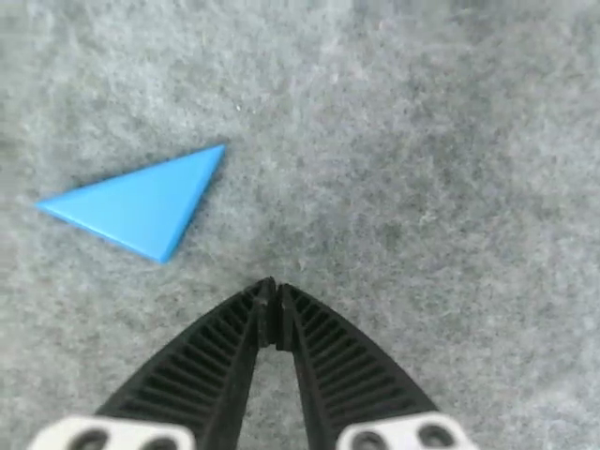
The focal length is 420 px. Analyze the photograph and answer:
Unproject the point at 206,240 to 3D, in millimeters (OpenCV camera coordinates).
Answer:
(-25, 5, 118)

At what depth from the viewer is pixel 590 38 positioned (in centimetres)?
12.2

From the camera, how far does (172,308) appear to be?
0.390ft

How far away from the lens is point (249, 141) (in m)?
0.115

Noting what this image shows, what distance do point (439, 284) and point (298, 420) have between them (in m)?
0.058

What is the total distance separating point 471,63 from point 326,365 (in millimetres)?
90

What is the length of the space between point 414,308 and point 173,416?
0.251 ft

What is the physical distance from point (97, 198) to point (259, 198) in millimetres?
41

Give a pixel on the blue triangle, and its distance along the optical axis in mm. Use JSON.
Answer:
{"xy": [142, 201], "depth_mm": 106}

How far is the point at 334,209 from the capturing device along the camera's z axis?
0.120 meters

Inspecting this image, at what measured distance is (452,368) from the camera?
131 mm

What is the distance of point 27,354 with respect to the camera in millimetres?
117

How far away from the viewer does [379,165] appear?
120 mm

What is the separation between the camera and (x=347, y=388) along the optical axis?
8.6cm

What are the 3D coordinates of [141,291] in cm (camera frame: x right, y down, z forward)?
(-4.3, 1.9, 11.7)
